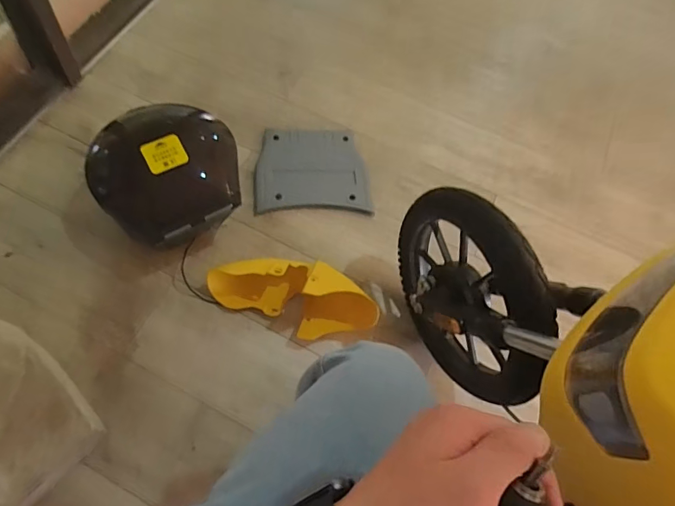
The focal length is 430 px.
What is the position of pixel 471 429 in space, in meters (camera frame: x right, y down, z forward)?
(0.070, 0.096, 0.247)

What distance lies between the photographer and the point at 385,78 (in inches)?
49.64

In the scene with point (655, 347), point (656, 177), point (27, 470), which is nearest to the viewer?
point (655, 347)

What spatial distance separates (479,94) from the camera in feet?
4.192

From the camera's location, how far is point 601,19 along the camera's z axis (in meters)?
1.541

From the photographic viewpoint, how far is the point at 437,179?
1148mm

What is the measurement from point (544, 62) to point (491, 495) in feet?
4.775

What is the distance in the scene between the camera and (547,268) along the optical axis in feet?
3.681

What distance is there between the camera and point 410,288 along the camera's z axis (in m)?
0.962

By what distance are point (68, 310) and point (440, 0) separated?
52.78 inches

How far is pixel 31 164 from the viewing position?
95.3 cm

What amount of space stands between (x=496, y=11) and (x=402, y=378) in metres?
1.426

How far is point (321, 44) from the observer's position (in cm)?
131.4

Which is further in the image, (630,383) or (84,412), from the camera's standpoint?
(84,412)

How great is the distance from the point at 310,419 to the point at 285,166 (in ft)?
2.548

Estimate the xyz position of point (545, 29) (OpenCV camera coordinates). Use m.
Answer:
(0.627, -0.692, 1.471)

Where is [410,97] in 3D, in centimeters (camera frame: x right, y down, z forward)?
(18.8, -42.1, 122.9)

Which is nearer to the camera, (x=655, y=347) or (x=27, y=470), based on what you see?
(x=655, y=347)

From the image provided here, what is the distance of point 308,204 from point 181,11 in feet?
2.719

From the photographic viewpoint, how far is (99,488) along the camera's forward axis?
710mm

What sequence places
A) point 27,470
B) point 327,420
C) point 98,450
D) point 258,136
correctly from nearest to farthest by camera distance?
point 327,420, point 27,470, point 98,450, point 258,136

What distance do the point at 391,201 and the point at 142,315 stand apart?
63.7 cm
